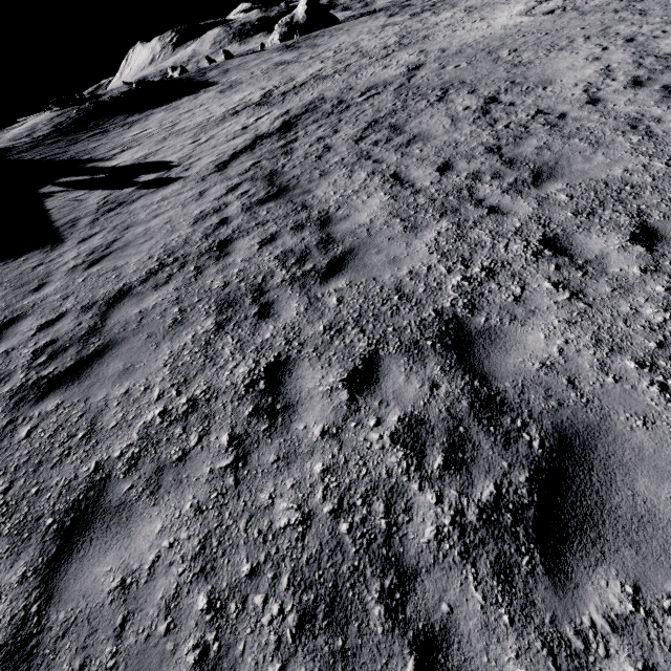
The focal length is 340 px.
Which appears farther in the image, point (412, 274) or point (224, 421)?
point (412, 274)

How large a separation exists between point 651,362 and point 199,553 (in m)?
4.28

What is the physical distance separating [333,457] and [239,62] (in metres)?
59.2

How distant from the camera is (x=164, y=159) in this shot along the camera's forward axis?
14.7m

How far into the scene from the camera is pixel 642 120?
658cm

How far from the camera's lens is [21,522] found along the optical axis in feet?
10.3

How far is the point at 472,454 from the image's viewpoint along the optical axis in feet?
9.29

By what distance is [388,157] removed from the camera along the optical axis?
27.9 ft

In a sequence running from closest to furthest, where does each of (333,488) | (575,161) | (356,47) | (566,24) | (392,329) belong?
(333,488), (392,329), (575,161), (566,24), (356,47)

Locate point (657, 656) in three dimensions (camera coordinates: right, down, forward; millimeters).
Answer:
(1774, 1768, 1846)

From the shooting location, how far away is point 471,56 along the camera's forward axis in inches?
570

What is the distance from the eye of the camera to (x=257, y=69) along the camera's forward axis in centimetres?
3678

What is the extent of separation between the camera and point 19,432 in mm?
4047

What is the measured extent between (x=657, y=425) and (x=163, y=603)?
407cm

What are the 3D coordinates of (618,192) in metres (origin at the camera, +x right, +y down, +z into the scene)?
(4.33, -2.19, 5.14)

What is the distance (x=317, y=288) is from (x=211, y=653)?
13.2 ft

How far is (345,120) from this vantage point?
12289 millimetres

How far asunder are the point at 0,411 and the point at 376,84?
698 inches

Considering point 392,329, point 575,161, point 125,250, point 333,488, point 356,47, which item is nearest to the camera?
point 333,488

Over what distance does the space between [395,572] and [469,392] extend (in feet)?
5.55

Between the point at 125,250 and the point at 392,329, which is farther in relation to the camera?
the point at 125,250

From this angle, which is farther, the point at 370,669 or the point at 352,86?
the point at 352,86

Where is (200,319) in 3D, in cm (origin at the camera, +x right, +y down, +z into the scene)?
(-204, -25, 507)
